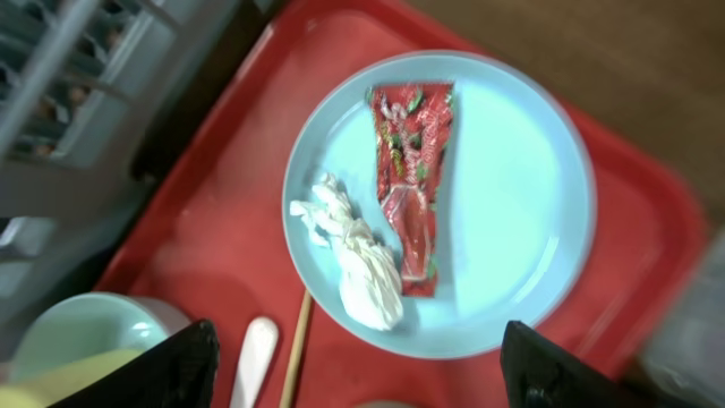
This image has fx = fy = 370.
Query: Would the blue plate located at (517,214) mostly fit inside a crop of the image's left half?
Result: no
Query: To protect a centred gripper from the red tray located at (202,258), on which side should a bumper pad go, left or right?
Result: left
